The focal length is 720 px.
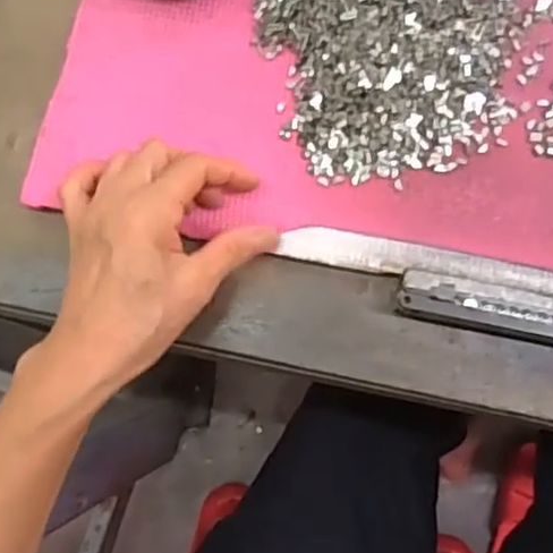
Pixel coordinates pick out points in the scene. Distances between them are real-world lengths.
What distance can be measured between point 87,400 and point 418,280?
0.174 m

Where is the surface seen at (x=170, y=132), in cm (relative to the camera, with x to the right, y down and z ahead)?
(-6.2, -8.5, 42.0)

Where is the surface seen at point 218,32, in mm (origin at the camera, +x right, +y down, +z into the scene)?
(-35, -147, 428)

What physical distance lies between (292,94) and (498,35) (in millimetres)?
124

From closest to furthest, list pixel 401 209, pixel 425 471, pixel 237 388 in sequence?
pixel 401 209, pixel 425 471, pixel 237 388

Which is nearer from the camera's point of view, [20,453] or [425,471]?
[20,453]

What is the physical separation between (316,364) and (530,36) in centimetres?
22.6

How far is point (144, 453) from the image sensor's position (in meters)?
0.969

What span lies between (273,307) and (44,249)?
13.6cm

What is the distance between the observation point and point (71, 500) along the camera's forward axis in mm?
805

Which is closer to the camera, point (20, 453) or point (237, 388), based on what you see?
point (20, 453)

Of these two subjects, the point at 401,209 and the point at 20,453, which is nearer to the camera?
the point at 20,453

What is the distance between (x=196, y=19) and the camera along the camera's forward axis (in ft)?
1.408

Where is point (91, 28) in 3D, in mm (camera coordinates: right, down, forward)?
(-111, -149, 429)

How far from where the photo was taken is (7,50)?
17.35 inches

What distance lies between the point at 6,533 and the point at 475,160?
30.6 cm

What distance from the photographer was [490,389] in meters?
0.391

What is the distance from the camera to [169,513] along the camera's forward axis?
1.065 meters

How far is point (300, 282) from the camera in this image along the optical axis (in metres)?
0.407

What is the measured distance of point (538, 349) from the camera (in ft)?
1.280

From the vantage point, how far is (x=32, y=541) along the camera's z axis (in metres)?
0.357

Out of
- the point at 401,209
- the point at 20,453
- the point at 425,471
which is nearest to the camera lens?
the point at 20,453

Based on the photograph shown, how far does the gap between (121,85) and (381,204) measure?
16.8 cm
